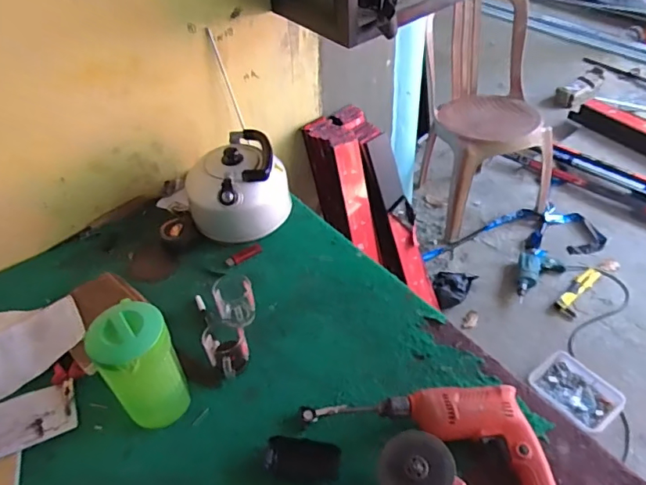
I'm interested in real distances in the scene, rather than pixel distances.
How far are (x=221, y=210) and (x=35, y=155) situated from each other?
20.39 inches

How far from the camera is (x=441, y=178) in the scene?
237.9 centimetres

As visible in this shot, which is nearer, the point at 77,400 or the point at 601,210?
the point at 77,400

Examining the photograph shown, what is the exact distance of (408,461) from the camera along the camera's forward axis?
664 millimetres

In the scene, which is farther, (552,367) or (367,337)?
(552,367)

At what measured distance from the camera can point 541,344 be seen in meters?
1.625

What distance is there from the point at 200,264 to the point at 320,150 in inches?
20.88

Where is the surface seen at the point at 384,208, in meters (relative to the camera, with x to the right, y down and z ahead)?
(0.180, -0.100, 1.480)

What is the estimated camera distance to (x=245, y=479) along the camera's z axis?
74.0 cm

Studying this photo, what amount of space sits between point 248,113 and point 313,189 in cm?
32.9

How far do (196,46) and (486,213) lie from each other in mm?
1431

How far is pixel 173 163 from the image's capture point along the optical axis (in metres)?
1.207

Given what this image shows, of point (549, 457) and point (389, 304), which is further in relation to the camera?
point (389, 304)

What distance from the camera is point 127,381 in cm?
69.0

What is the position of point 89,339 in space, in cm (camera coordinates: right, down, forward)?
(-32.6, 13.5, 70.4)

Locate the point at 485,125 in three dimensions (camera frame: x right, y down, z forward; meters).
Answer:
(0.602, -0.434, 1.871)

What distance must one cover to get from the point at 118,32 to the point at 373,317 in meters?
0.759

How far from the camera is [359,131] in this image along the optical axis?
1410 millimetres

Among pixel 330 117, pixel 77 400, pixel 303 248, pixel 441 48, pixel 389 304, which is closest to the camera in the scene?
pixel 77 400

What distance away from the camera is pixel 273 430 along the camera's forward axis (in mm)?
781

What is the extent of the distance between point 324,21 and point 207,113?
35.0 cm

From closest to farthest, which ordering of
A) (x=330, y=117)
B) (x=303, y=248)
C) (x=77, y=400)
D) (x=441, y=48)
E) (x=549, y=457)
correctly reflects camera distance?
(x=549, y=457)
(x=77, y=400)
(x=303, y=248)
(x=330, y=117)
(x=441, y=48)

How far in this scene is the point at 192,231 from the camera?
1.085m
